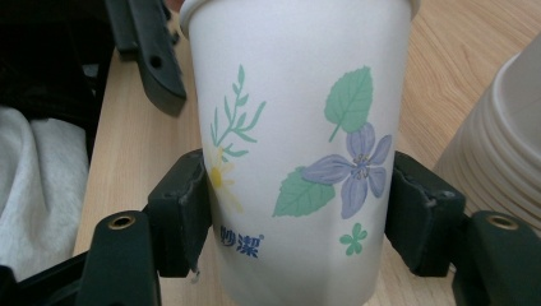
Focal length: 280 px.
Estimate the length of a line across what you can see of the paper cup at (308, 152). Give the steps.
Physical size ≈ 5.0 cm
Edges: (204, 152), (392, 152)
Apparent size = 392 - 204 = 188 px
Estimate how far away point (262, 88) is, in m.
0.062
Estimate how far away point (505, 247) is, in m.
0.054
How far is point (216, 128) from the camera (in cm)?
7.1
